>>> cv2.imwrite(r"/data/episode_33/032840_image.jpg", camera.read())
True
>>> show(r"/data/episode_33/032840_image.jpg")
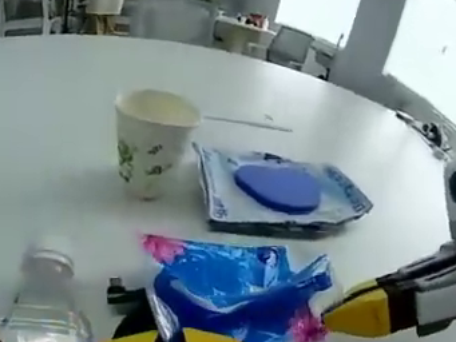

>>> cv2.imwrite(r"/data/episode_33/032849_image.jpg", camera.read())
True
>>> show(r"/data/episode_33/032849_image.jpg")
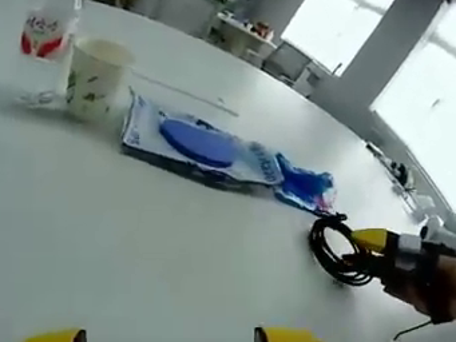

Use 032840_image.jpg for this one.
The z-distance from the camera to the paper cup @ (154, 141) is 20.5cm.
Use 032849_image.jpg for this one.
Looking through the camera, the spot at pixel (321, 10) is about 349.1cm away.
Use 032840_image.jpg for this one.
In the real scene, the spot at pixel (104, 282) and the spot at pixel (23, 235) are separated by 7.7cm, point to point.
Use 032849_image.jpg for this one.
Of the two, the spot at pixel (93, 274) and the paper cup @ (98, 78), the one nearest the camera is the spot at pixel (93, 274).
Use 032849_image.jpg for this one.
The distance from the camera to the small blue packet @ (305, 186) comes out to 44.1cm.
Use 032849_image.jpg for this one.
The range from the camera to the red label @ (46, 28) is 20.0cm.
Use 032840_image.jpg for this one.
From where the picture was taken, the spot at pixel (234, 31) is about 322.9cm away.
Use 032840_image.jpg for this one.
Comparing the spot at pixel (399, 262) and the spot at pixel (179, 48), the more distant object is the spot at pixel (179, 48).
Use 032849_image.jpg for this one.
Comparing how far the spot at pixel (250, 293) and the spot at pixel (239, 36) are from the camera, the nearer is the spot at pixel (250, 293).
